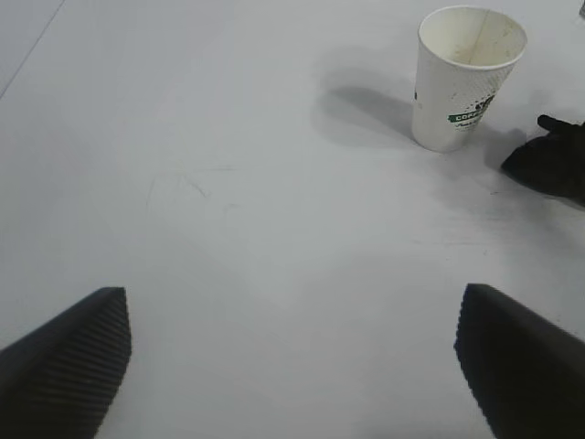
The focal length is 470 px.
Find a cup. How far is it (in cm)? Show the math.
Position in the image: (470, 45)
Endpoints: (418, 51), (493, 99)
Span in pixels = sqrt((493 - 418)^2 + (99 - 51)^2) = 89 px
True span: about 7.2 cm
Distance from the camera = focal length * true span / span in pixels = 470 * 7.2 / 89 = 38.0 cm
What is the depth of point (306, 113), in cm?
47.1
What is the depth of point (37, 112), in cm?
47.5
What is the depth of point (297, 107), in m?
0.476
